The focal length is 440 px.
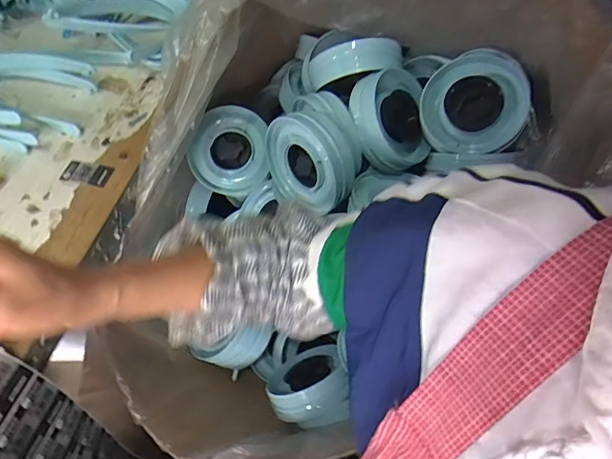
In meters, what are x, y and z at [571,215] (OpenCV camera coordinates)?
(0.126, -0.007, 0.211)

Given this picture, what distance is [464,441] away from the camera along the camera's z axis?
0.722ft

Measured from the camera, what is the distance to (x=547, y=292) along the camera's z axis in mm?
204

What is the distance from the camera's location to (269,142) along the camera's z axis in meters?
0.614

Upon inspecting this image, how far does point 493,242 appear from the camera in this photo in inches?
8.85

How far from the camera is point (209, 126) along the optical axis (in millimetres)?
695

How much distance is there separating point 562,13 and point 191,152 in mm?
517

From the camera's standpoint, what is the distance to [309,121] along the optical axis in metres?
0.547

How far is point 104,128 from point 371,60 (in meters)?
0.359

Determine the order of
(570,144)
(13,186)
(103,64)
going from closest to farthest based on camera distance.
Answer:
(570,144) < (13,186) < (103,64)

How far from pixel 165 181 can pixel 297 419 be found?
14.68 inches

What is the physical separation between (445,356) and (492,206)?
83 millimetres

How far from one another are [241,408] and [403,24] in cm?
62.5

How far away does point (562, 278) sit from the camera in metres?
0.202

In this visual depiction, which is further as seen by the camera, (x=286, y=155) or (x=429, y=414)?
(x=286, y=155)

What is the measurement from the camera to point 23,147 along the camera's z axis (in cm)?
54.6

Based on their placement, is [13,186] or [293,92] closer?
[13,186]

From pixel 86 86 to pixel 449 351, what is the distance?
61.1 cm

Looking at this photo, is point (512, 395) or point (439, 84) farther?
point (439, 84)

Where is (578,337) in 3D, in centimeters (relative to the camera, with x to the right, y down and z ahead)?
(11.8, 4.7, 19.1)

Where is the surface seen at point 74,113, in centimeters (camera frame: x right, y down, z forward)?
(-31.7, -15.9, 60.8)

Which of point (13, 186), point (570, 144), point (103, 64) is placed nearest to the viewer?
point (570, 144)

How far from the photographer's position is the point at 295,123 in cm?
54.7
